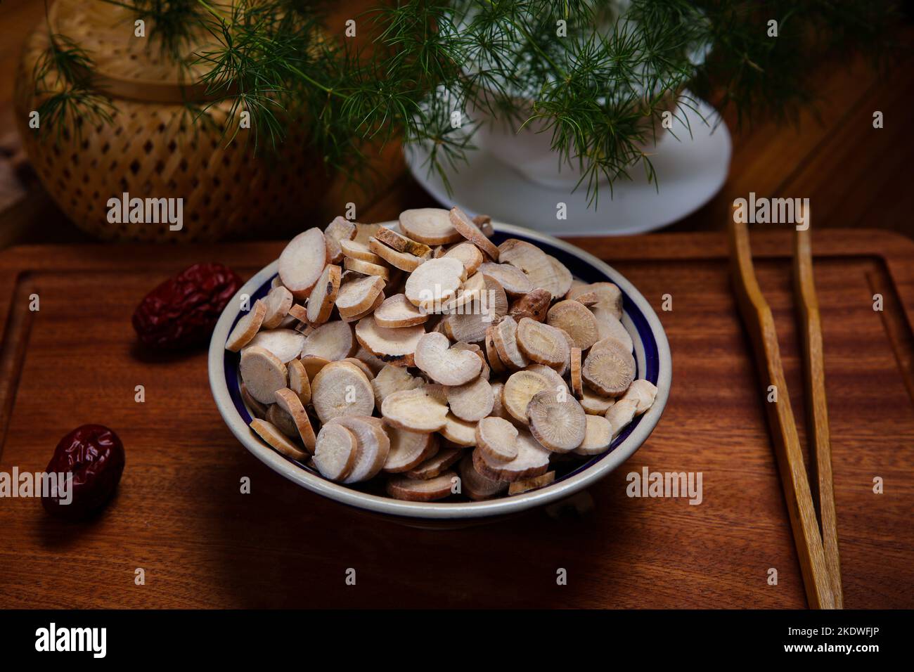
The pile of sliced root at (434,358) lies at roughly 383 mm from the camera.
The actual length of the red jujube date at (185,307) is close to 43 mm.
The object referred to as the pile of sliced root at (434,358) is roughly 135 mm long.
